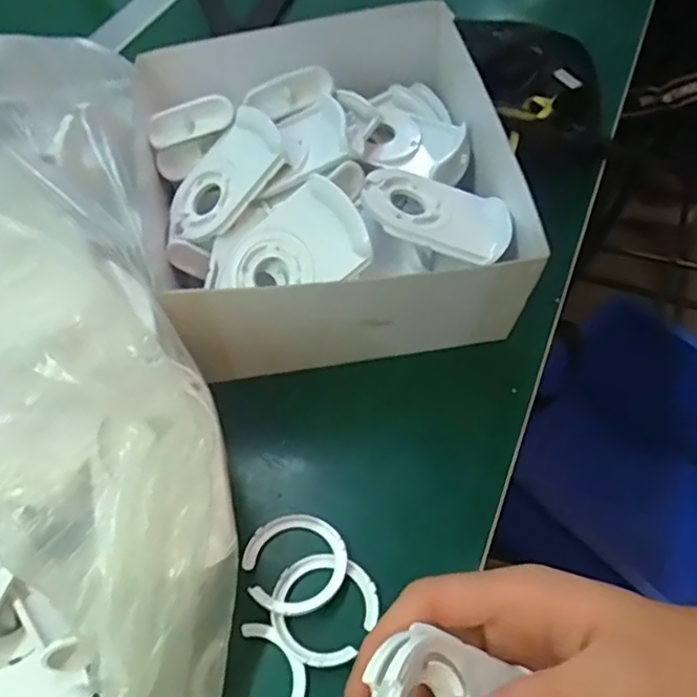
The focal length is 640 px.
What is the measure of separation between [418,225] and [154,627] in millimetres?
226

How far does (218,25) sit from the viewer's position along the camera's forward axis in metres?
0.605

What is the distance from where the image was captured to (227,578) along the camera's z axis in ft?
0.931

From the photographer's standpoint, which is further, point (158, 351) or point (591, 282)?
point (591, 282)

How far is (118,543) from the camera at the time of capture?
0.248 metres

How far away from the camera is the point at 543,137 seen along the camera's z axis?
436 millimetres

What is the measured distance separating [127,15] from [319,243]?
0.568 m

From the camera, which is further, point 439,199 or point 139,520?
point 439,199

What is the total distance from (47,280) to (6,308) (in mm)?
20

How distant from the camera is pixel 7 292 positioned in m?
0.260

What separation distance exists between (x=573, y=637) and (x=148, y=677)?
15.5 centimetres

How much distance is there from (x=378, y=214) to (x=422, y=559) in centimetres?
18.1

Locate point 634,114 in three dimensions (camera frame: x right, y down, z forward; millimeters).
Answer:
(454, -371, 1015)

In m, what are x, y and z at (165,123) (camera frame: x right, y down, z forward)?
(-0.113, -0.139, 0.394)

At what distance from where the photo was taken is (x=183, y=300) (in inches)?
12.28

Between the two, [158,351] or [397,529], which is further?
[397,529]

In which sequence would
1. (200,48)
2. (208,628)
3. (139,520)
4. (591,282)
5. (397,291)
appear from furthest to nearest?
(591,282) > (200,48) > (397,291) > (208,628) > (139,520)

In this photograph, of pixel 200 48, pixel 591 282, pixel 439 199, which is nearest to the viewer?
pixel 439 199

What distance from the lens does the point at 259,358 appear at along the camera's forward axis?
14.59 inches

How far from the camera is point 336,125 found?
375 mm

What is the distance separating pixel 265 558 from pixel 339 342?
123 millimetres

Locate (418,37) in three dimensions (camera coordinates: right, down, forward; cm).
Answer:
(4.5, -20.0, 40.9)

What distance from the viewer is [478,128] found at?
38.9 cm
